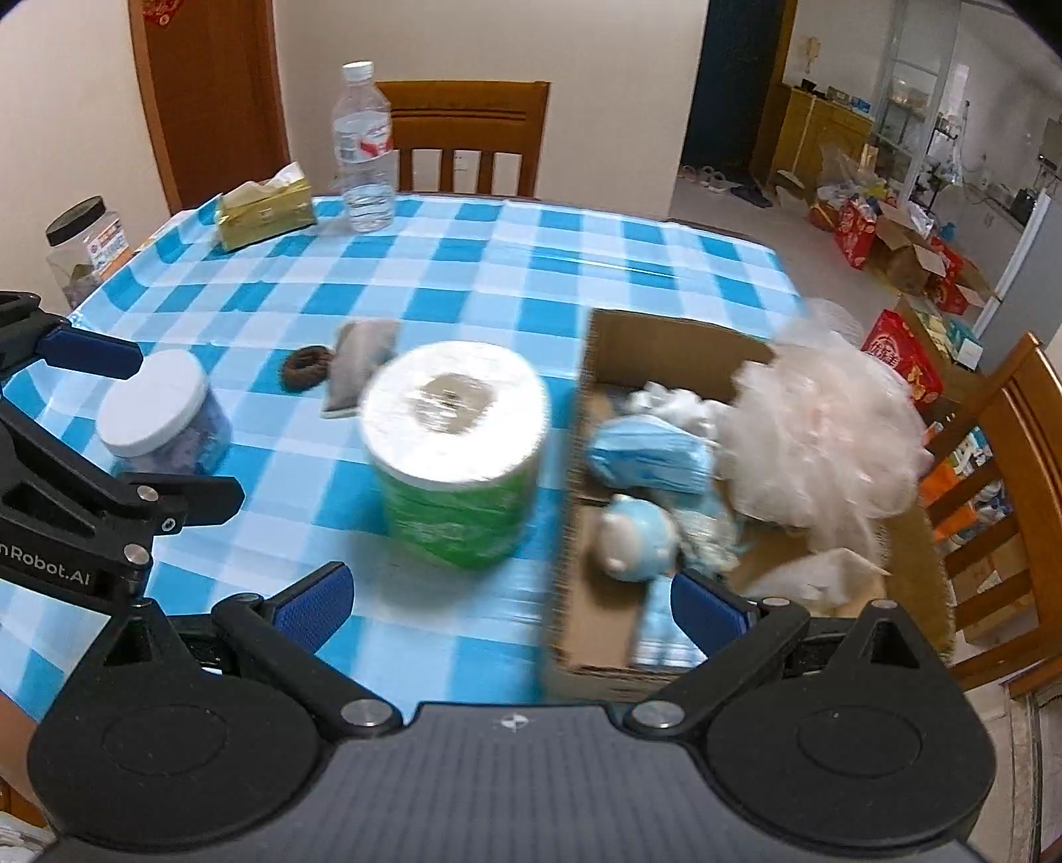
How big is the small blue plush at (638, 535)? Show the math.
Real size ≈ 4.6 cm
Opposite edges: (632, 582), (643, 500)
Size in the image = √((643 - 632)² + (582 - 500)²) = 83 px
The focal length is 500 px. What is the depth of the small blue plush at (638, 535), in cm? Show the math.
Distance = focal length × real size / size in the image = 500 × 4.6 / 83 = 27.7 cm
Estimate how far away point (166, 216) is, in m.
1.202
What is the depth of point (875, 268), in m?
2.307
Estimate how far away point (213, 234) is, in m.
0.581
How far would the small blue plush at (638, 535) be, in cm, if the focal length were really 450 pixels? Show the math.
Distance = focal length × real size / size in the image = 450 × 4.6 / 83 = 24.9 cm
